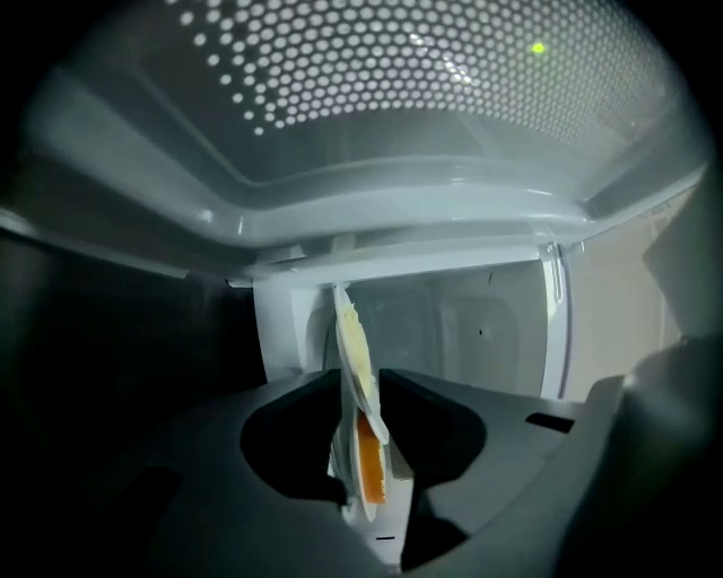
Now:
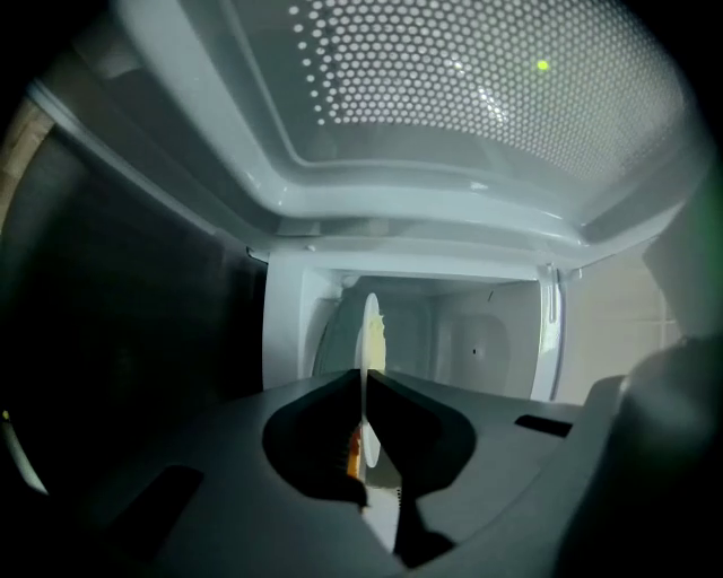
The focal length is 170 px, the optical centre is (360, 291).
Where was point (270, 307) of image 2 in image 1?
[264, 327]
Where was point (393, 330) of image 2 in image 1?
[395, 316]
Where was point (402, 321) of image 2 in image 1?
[404, 308]
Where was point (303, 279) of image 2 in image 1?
[292, 293]
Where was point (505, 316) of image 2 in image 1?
[508, 296]
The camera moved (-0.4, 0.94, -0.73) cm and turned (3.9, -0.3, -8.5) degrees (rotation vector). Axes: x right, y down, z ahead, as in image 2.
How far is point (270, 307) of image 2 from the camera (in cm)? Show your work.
Same point in image 1: (264, 327)
Lens distortion: too large to triangulate
Depth by eye: about 10.3 cm
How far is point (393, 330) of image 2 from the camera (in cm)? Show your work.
Same point in image 1: (395, 316)
Lens distortion: small
Without the rotation = (395, 316) rotated by (-3.9, 0.3, 8.5) degrees = (391, 333)
Parallax in y = 333 - 330 = 3 px, too small to triangulate
Depth by eye: about 31.8 cm
